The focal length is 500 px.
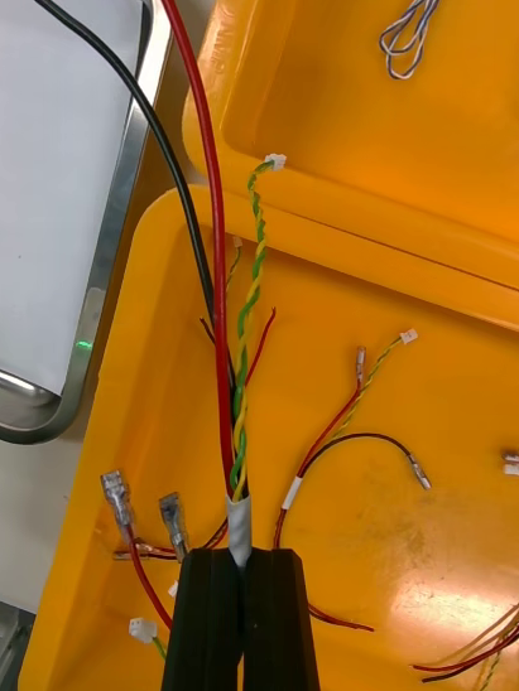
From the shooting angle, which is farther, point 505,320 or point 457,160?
point 457,160

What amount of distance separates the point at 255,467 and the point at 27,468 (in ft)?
0.485

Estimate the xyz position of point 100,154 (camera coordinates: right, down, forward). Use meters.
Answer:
(-0.083, -0.099, 0.251)

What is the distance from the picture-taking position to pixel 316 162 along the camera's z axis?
245 mm

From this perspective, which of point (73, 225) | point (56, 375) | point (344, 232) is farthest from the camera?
point (56, 375)

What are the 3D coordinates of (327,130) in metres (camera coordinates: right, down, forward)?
(0.033, -0.106, 0.241)

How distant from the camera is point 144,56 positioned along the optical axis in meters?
0.215

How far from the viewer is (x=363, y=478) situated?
0.291m

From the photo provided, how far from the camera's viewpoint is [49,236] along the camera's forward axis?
10.48 inches

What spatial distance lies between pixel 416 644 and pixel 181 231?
11.54 inches

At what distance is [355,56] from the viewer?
23.0 cm

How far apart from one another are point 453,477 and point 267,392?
0.379 feet

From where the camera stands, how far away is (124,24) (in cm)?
23.0

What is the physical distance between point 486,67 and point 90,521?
285mm

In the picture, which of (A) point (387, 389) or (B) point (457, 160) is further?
(A) point (387, 389)

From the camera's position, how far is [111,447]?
0.229 metres

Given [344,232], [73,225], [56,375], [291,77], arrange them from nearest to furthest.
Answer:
[344,232] → [291,77] → [73,225] → [56,375]

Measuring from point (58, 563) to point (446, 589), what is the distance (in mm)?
223

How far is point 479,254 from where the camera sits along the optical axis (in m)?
0.191

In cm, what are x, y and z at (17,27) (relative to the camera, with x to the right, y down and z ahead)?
(-12.2, -16.1, 23.8)

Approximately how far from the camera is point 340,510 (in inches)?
11.76

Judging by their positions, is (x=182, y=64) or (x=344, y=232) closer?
(x=344, y=232)

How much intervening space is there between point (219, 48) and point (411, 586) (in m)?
0.307
